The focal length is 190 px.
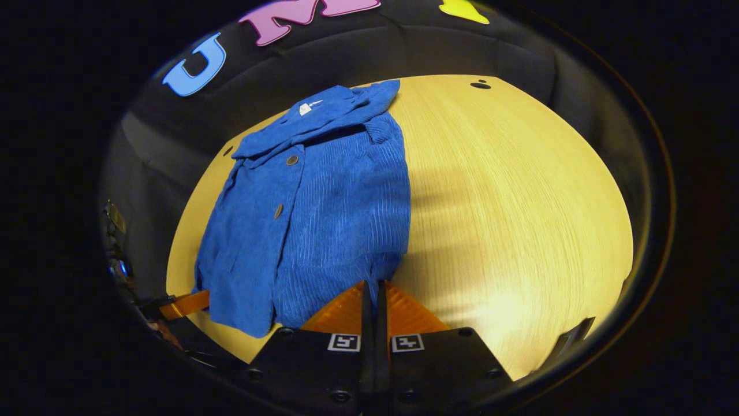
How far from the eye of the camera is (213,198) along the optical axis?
1.105ft

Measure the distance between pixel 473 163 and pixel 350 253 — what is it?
0.17 metres

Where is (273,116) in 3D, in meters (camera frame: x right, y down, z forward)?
(-0.365, -0.406, 0.535)

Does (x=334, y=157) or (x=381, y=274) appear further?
(x=334, y=157)

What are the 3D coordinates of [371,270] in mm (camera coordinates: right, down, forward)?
(1, 53, 143)

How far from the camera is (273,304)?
0.478 ft

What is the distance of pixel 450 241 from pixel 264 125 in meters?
0.68

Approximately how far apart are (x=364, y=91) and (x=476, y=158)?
0.34 metres

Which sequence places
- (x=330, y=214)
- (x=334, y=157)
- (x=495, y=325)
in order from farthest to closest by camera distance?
(x=334, y=157) → (x=330, y=214) → (x=495, y=325)

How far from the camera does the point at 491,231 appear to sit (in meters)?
0.14

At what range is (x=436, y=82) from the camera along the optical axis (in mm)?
350

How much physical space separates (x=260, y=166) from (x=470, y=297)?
388 millimetres

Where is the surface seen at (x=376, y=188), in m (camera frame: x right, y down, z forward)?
(0.005, -0.028, 0.189)

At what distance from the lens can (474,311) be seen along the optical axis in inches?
4.29

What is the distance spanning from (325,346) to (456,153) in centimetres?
23.9

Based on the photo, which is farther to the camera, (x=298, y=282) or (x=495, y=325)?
(x=298, y=282)

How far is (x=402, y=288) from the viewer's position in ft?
0.46

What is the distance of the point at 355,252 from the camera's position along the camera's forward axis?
158mm

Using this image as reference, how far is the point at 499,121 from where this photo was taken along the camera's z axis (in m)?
0.21

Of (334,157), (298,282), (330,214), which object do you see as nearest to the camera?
(298,282)

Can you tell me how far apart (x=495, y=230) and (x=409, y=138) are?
0.18 meters

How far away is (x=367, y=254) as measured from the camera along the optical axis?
0.494ft

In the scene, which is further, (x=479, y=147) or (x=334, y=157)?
(x=334, y=157)
